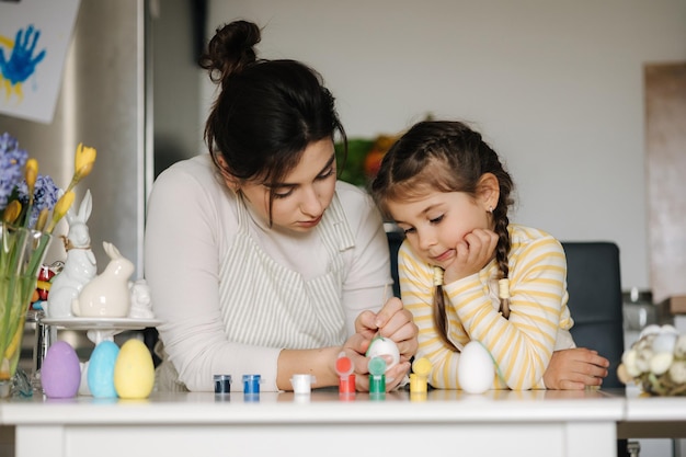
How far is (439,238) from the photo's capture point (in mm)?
1504

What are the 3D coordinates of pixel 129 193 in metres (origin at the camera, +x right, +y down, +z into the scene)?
(-0.63, -0.10, 2.60)

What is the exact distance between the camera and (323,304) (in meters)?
1.66

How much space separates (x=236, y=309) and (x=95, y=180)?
3.93 ft

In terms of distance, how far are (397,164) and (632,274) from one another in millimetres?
2017

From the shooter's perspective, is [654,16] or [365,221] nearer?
[365,221]

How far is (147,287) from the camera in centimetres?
121

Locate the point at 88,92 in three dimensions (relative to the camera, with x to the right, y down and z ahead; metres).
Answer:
(-0.76, -0.41, 2.64)

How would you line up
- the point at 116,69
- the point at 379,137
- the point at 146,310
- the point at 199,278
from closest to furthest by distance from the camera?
the point at 146,310
the point at 199,278
the point at 116,69
the point at 379,137

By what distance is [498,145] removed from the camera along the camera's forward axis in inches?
134

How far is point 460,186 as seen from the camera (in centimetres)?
154

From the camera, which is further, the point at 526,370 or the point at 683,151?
the point at 683,151

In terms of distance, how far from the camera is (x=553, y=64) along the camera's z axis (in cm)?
341

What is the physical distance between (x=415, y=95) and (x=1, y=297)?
2.52m

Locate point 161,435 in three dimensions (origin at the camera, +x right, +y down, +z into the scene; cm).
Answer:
(-18, 21, 89)

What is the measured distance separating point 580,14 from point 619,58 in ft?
0.74

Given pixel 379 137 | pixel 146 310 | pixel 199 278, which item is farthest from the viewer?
pixel 379 137

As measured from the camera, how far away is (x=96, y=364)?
1.09m

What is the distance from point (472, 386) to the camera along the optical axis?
1.11 m

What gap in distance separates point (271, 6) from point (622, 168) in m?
1.51

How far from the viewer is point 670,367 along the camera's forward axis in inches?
38.3

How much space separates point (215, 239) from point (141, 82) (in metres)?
1.22

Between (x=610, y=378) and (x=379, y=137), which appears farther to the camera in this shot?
(x=379, y=137)
